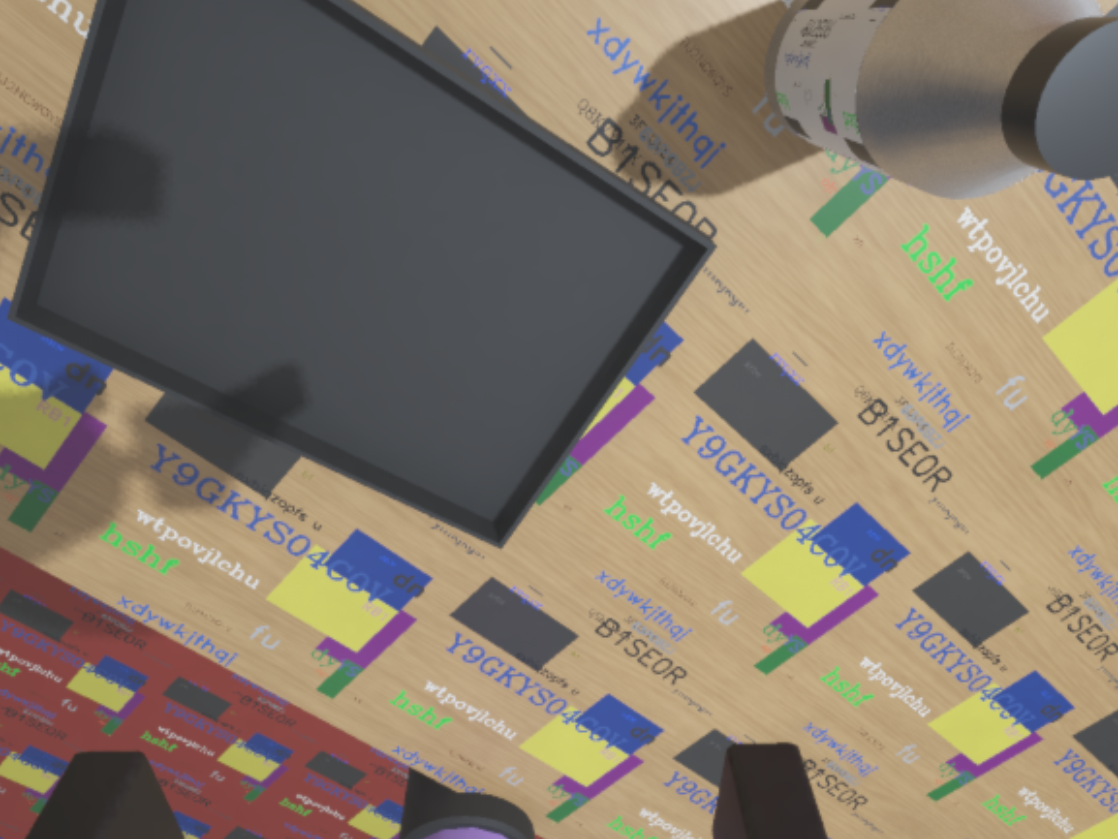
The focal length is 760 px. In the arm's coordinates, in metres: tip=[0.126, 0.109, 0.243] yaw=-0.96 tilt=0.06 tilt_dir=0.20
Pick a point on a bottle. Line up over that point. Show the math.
Bottle: pixel (975, 86)
Going straight down, the gripper lands at: (497, 257)
Offset right in the image ≈ 0.114 m
Offset up in the image ≈ 0.072 m
Image right, in the arm's axes = (cos(yaw), sin(yaw)) = (cos(-0.96), sin(-0.96)) = (0.574, -0.819)
Image up, in the arm's axes = (-sin(yaw), cos(yaw)) = (0.819, 0.574)
Move = offset right * image right + offset up * image up = 0.114 * (0.574, -0.819) + 0.072 * (0.819, 0.574) = (0.124, -0.052) m
Target = tip + move = (0.126, 0.109) + (0.124, -0.052) = (0.250, 0.057) m
Length of the move = sqrt(0.124^2 + (-0.052)^2) = 0.134 m
Already lined up (within 0.02 m)? 0.134 >= 0.02, so no
